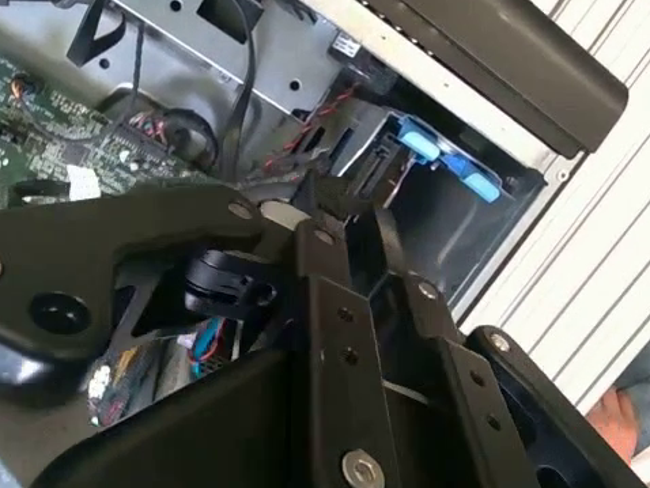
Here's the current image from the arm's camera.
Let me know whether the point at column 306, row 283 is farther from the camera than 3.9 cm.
Yep
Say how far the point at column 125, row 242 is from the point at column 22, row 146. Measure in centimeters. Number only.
27.0
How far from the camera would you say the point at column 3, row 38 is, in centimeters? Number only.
29.6
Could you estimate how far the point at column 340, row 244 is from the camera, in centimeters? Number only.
12.3
